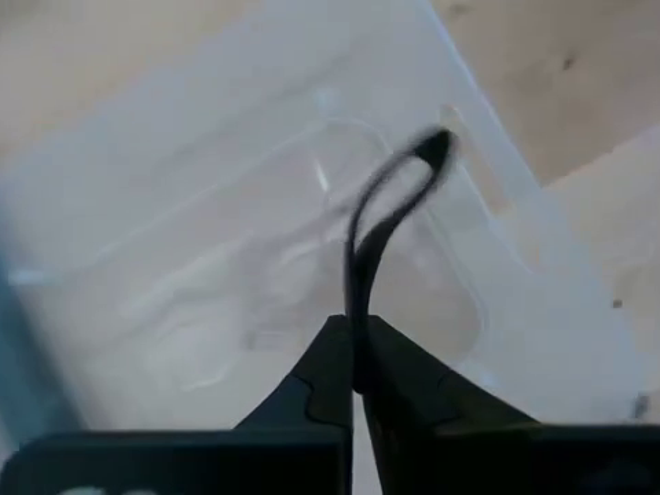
Roughly how far is the surface at (6, 25) from the surface at (184, 369) in the actual scene?
(a) 18.6 cm
(b) 33.0 cm
(a)
Estimate the camera's range to the surface at (308, 223).
(a) 9.8 cm
(b) 19.7 cm
(c) 39.8 cm
(d) 80.5 cm
(b)
Length of the straight line joining the surface at (10, 400) and the surface at (349, 136)?
(a) 41.2 cm
(b) 19.8 cm
(b)
